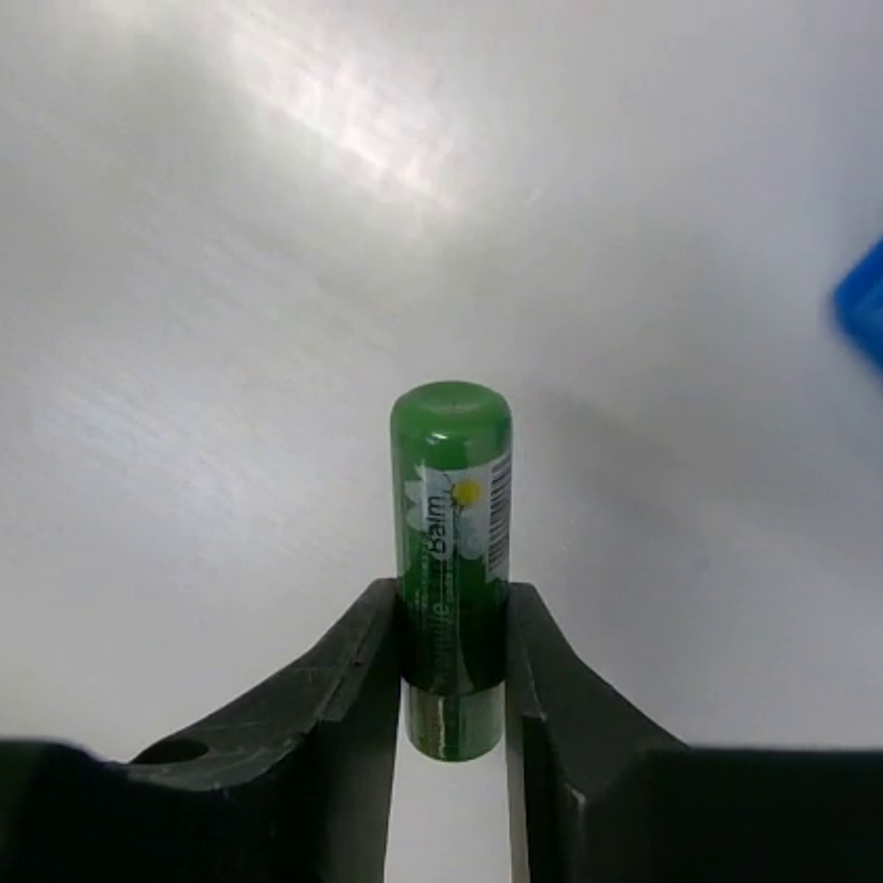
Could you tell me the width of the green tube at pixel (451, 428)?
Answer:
1.7 cm.
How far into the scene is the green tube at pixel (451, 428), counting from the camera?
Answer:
11.8 cm.
